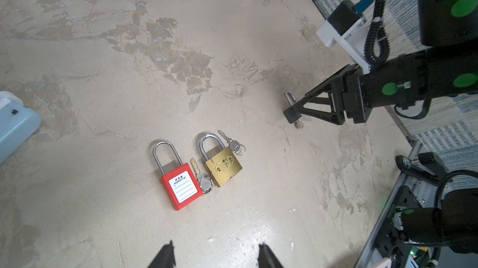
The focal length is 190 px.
(1) which direction does the red padlock near x=179, y=181 need to go to line up with the gripper, right or left as seen in the picture?
Solution: right
(2) Is moving left what the shiny shackle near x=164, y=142 must do to come in line with the stationary gripper?
Solution: No.
(3) quick check: gripper to the left of the brass padlock near x=223, y=165?
Solution: Yes.
